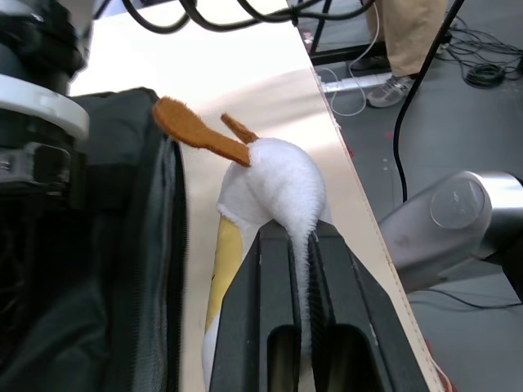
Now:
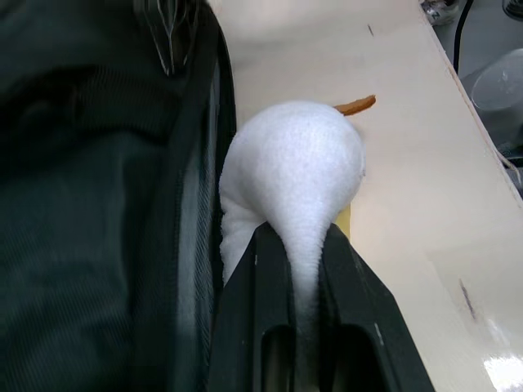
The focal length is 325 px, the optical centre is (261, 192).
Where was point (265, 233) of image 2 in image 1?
on the gripper
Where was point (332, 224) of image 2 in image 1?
on the gripper
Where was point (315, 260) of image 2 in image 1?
moved
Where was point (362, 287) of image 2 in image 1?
on the gripper
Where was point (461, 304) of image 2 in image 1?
out of view
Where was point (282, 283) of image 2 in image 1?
on the gripper
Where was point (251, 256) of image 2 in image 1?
on the gripper
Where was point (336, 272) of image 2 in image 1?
on the gripper
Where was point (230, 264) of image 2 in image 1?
on the gripper
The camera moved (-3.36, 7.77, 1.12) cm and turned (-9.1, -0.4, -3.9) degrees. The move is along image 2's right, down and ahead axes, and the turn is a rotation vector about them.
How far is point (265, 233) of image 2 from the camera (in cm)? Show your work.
Same point in image 1: it moves with the camera, so can't triangulate
Estimated depth: about 7.4 cm
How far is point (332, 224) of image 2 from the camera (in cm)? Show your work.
Same point in image 1: it moves with the camera, so can't triangulate
Estimated depth: about 7.7 cm
